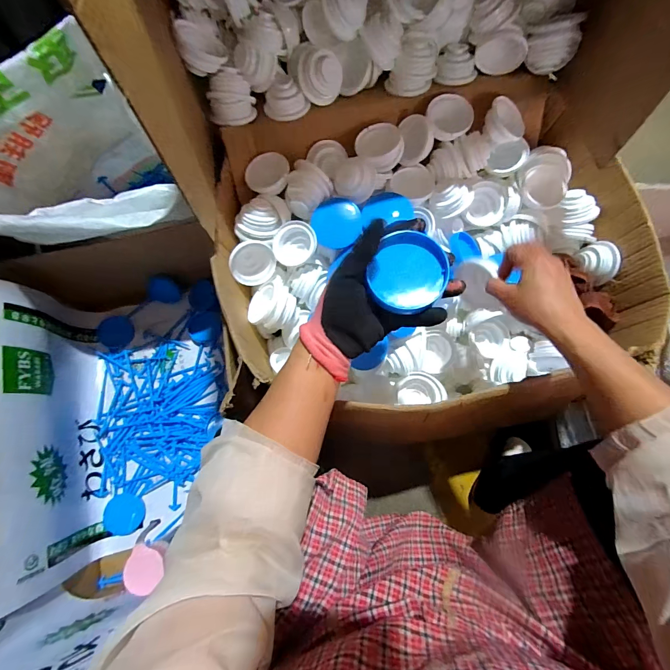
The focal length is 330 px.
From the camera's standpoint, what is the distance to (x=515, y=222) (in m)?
0.575

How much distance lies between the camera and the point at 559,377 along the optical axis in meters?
0.423

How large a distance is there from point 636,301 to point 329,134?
54.7cm

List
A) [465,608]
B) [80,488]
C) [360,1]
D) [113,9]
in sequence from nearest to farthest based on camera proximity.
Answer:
[113,9] → [465,608] → [360,1] → [80,488]

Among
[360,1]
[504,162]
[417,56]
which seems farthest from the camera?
[504,162]

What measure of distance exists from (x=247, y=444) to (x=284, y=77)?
0.548m

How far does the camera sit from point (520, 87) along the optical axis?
0.564 m

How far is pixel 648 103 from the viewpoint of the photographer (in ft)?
1.325

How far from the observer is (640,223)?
0.497 meters

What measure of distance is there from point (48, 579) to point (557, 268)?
0.883 m

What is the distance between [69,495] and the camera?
637 millimetres

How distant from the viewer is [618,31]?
443 mm

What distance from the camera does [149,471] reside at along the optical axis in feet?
2.385

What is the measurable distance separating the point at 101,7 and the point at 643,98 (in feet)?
1.926

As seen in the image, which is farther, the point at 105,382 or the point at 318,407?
the point at 105,382

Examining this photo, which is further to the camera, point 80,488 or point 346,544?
point 80,488

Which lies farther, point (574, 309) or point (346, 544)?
point (346, 544)

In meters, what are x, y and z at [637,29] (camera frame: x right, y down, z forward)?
(0.375, -0.378, 0.412)

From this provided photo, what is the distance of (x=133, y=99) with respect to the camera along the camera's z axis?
0.298 meters

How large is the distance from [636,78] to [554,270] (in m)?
0.293

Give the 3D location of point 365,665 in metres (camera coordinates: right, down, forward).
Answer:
(0.022, 0.239, 0.241)

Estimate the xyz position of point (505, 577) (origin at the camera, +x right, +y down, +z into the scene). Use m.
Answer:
(0.204, 0.291, 0.399)

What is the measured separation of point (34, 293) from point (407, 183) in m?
0.775
